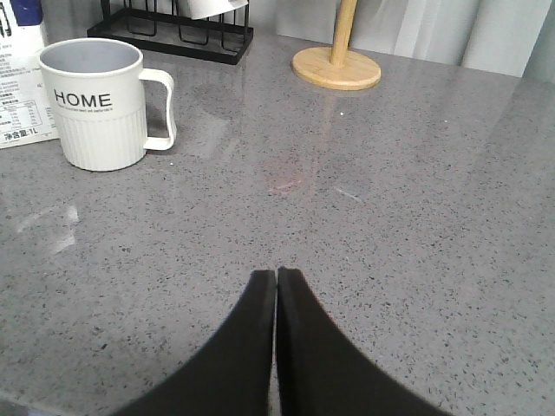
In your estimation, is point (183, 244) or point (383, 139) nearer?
point (183, 244)

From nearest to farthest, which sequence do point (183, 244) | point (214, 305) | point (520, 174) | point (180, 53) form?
point (214, 305), point (183, 244), point (520, 174), point (180, 53)

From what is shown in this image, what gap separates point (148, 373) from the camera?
0.252 meters

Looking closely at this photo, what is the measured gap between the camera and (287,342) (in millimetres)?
85

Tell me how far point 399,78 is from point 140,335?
1.787 ft

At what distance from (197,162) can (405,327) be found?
24.4 centimetres

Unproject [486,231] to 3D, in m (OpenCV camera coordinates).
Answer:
(0.192, 0.031, 0.389)

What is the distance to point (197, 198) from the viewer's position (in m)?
0.380

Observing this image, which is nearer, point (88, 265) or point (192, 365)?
point (192, 365)

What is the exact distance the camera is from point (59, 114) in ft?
1.193

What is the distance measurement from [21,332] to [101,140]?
171 mm

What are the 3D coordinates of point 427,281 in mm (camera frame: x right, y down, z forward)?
(119, 65, 332)

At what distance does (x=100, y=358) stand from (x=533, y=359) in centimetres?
27.9

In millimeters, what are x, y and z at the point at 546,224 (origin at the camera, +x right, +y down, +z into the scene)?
(257, 25, 407)

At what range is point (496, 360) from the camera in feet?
0.929

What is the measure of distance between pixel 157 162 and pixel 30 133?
124mm

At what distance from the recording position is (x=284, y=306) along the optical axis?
93 millimetres

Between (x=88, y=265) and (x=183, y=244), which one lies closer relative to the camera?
(x=88, y=265)

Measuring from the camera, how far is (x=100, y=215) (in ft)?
1.148

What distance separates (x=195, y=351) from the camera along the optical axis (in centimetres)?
26.5

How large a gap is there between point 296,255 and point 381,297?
0.236 ft

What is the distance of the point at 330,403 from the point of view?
0.059 metres

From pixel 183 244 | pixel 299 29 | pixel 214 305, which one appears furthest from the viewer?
pixel 299 29
